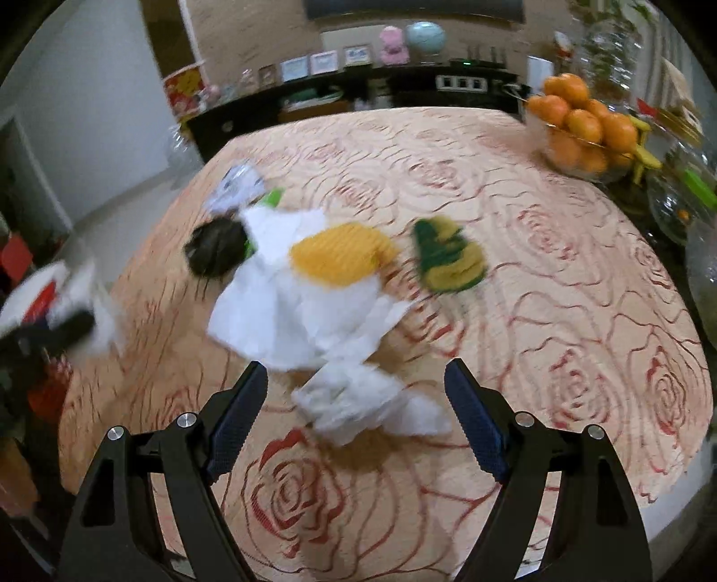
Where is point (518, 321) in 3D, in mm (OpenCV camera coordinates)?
(105, 17, 156)

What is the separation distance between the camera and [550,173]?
0.269 metres

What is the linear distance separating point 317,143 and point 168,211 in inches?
10.48

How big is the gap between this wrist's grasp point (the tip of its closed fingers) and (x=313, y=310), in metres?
0.044

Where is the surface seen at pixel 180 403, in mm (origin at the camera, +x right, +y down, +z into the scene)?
(-121, 75, 152)

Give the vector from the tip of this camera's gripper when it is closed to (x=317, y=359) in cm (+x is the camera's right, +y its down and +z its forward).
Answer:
(-2.2, -0.1, 2.0)

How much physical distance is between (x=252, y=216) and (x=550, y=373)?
8.76 inches

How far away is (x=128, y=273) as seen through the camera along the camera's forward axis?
26.5 cm

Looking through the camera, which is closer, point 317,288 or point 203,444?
point 203,444

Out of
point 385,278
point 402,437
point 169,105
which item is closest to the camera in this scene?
point 402,437

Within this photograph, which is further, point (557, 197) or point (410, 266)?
point (557, 197)

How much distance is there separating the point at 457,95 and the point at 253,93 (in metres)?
0.954

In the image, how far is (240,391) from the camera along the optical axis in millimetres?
88

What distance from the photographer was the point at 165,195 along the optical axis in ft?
4.960

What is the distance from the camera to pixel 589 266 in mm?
171

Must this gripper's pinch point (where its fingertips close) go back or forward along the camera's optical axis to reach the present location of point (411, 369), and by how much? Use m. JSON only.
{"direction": "forward", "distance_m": 0.021}

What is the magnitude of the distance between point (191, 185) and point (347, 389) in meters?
0.467

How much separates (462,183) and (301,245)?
201mm

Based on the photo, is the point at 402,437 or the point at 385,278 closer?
the point at 402,437

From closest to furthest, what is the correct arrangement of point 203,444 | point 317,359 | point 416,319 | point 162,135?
point 203,444 → point 317,359 → point 416,319 → point 162,135

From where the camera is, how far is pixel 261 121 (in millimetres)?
1131

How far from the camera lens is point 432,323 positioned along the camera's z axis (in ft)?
0.547

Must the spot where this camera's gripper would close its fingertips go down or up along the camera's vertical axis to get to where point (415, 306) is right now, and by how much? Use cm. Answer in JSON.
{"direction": "up", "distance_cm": 2.9}

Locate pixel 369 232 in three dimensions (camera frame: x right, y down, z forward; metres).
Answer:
(0.009, -0.043, 0.188)

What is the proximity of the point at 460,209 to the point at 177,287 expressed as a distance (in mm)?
278

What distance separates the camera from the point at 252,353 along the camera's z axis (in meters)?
0.167

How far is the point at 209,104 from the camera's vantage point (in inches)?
42.68
